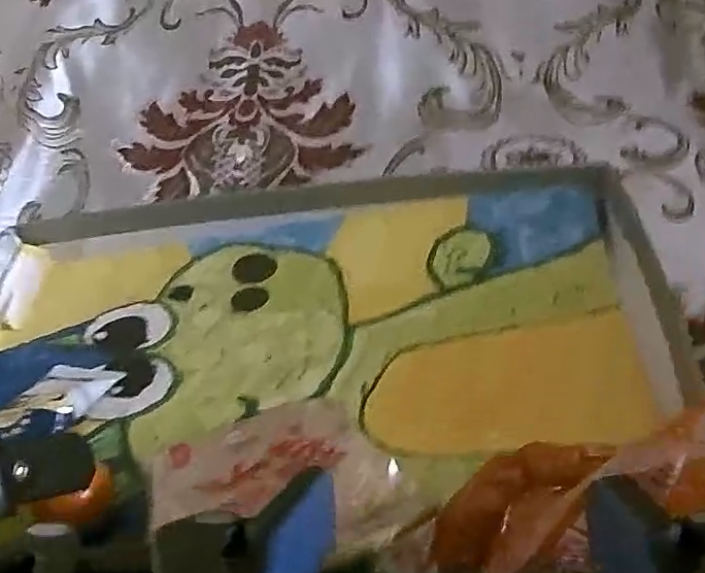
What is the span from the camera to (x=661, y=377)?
26.8 cm

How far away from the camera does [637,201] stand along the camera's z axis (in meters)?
0.383

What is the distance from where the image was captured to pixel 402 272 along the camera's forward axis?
37.1cm

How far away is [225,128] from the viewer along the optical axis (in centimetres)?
50.6

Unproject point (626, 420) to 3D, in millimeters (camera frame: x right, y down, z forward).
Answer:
(99, 50, 265)

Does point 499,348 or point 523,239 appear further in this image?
point 523,239

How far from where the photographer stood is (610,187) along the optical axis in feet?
1.185

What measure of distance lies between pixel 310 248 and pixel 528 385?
0.487 ft

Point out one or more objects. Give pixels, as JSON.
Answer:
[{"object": "crinkled orange packet", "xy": [556, 500]}]

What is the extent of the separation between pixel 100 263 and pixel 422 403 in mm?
220

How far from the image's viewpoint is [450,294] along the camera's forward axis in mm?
353

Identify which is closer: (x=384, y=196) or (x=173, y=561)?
(x=173, y=561)

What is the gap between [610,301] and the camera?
326mm

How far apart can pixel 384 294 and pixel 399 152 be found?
0.497ft

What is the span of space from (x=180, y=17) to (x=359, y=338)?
34.3 centimetres

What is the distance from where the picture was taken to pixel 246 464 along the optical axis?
23.0 centimetres

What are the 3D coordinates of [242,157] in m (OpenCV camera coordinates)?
(-0.074, -0.085, 0.499)

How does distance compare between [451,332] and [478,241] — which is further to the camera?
[478,241]
